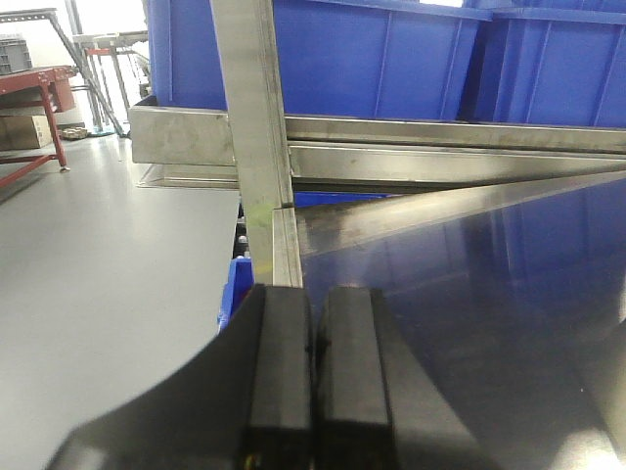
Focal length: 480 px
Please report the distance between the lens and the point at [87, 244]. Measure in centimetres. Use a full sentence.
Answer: The range from the camera to the point at [87, 244] is 227.1 centimetres.
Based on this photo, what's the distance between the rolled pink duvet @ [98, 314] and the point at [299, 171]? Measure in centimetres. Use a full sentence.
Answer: I can't tell, because I don't see any rolled pink duvet.
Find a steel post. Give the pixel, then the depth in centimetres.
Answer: [256, 137], 55.0 centimetres
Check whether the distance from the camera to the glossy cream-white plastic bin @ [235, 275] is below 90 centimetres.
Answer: I don't see any glossy cream-white plastic bin in this image.
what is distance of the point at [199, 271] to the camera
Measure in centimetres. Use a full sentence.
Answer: Measured from the camera, the point at [199, 271] is 195.1 centimetres away.
